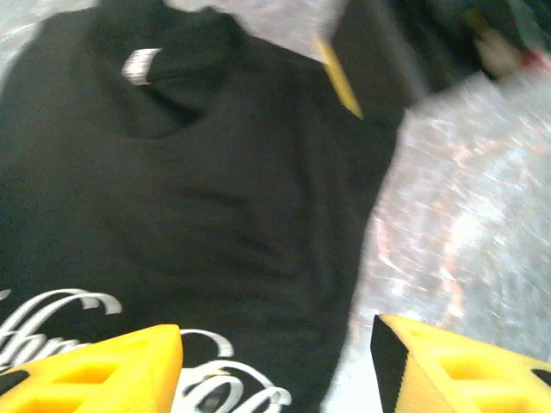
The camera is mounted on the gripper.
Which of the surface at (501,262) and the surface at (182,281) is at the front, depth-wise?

the surface at (182,281)

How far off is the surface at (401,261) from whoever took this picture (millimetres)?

about 255 mm

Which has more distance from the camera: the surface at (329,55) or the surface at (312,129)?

the surface at (312,129)

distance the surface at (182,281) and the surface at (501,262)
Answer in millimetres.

about 245 mm

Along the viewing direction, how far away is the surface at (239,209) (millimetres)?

about 230 mm

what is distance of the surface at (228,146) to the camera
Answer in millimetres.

about 235 mm

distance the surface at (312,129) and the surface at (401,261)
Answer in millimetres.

about 120 mm

